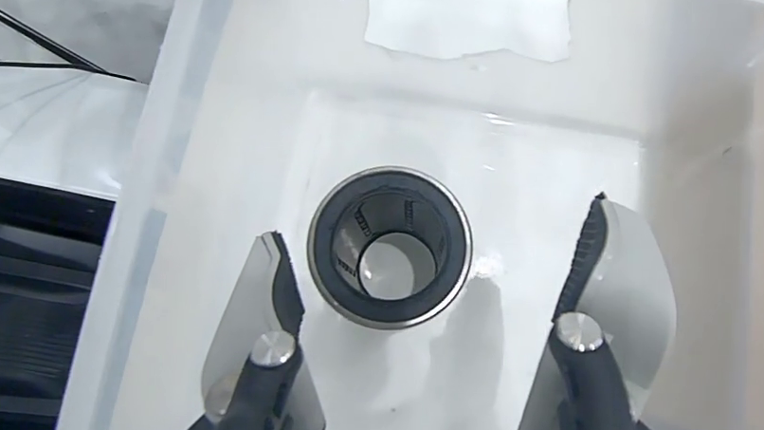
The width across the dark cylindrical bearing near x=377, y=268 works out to 50 mm.
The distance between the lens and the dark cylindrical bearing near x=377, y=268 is 209 mm.
